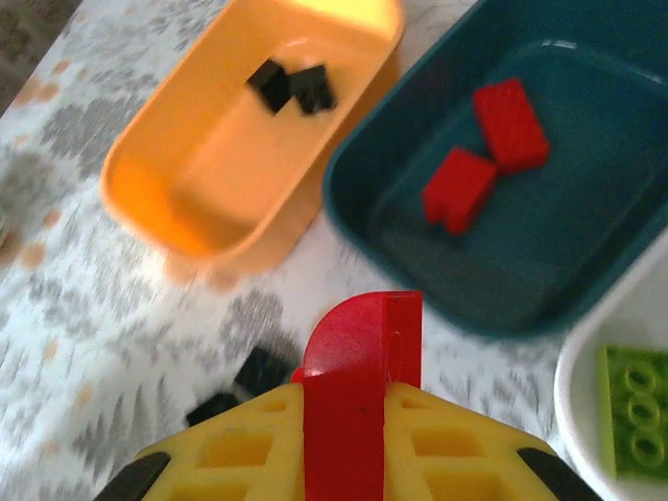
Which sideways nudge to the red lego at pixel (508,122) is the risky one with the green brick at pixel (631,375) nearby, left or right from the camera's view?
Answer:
Right
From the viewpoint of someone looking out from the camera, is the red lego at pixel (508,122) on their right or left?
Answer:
Right
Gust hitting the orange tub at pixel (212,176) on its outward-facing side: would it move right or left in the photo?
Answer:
Right
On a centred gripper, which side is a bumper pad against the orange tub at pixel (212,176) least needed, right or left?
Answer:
Right
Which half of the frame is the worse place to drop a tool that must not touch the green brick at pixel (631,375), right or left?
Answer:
Right
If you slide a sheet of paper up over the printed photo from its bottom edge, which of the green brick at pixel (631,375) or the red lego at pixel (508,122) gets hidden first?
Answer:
The green brick
